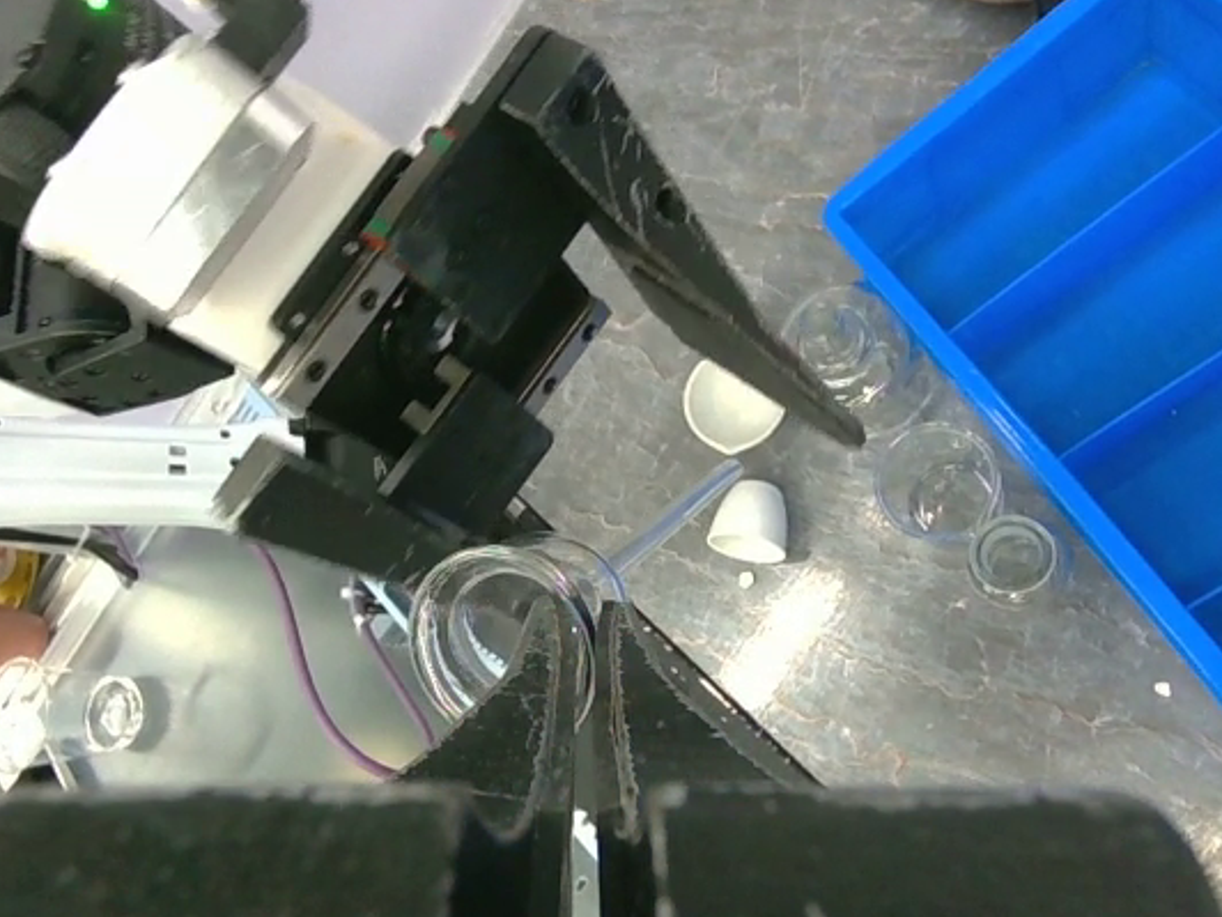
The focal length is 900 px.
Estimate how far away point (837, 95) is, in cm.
56.8
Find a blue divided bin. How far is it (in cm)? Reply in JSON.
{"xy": [1103, 235], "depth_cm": 43.6}
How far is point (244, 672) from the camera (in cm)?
71.4
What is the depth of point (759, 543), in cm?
51.1
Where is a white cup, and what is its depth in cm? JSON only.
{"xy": [747, 534], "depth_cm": 49.6}
